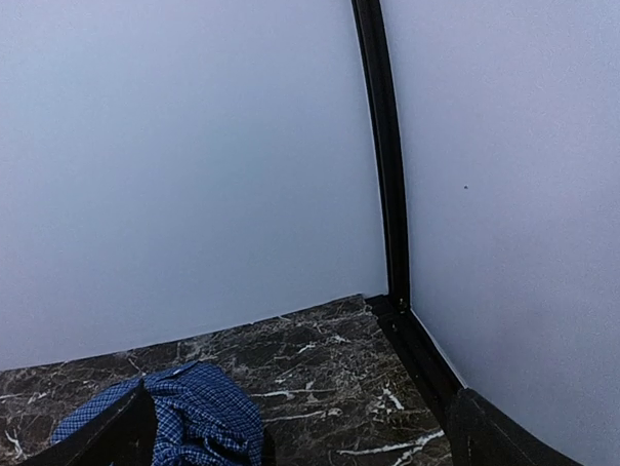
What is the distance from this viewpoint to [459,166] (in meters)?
0.34

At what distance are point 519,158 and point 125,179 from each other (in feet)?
1.54

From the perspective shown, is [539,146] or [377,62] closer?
[539,146]

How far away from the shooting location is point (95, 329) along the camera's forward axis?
20.25 inches

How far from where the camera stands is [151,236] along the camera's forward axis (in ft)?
1.58

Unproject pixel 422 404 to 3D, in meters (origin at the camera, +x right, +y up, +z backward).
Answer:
(0.132, -0.199, -0.361)

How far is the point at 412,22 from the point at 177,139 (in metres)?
0.33

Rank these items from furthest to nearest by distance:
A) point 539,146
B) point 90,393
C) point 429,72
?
point 90,393 > point 429,72 > point 539,146

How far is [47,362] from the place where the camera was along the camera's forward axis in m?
0.52

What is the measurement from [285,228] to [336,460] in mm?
324

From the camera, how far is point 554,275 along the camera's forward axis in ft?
0.72

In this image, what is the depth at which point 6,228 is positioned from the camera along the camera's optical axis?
423 millimetres

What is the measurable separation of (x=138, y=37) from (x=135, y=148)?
0.15 m

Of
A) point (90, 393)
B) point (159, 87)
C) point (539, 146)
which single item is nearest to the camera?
point (539, 146)

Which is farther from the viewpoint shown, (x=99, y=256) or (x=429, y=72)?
(x=99, y=256)

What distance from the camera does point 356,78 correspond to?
17.88 inches

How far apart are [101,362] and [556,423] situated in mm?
645

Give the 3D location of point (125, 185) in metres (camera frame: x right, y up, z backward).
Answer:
(-0.260, 0.068, -0.446)

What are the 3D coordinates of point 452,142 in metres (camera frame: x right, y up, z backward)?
(0.148, 0.094, -0.336)

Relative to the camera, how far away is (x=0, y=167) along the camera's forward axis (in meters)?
0.39

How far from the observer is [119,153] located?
429 mm

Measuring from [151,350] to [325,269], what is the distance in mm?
325

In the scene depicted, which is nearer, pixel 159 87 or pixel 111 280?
pixel 159 87
